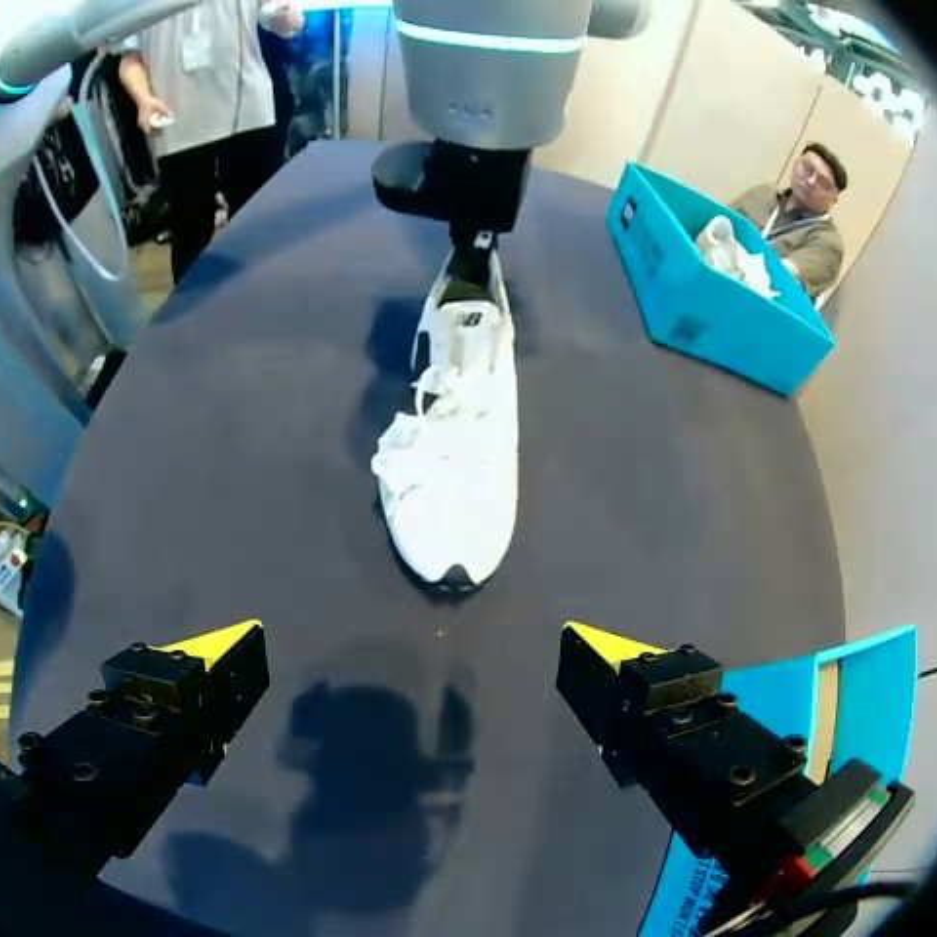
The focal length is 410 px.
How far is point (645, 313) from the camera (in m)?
0.47
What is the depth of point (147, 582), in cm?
28.7
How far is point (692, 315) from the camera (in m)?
0.40
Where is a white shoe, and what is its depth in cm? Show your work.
Pixel: (446, 463)
Edge pixels: (393, 422), (516, 422)
Span in the image = 516 − 393 = 123 px
Real span ≈ 9.2 cm
Distance from the camera = focal length × real span ÷ span in the image = 410 × 9.2 ÷ 123 = 30.7 cm
